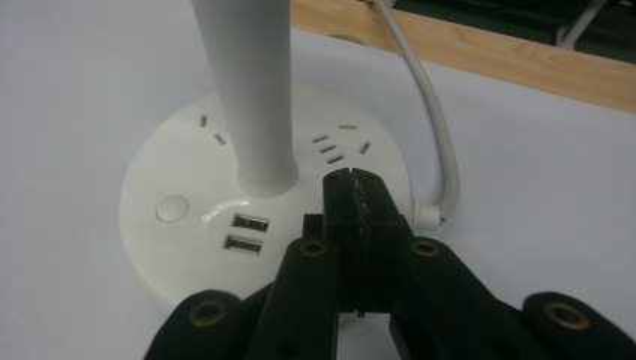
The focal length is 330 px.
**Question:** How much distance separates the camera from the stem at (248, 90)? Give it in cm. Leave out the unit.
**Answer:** 8.8

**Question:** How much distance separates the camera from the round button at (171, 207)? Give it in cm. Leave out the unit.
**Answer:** 12.3

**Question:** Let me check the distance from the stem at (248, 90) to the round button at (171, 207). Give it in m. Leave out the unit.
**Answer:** 0.061

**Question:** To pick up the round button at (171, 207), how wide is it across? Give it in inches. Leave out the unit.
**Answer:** 0.5

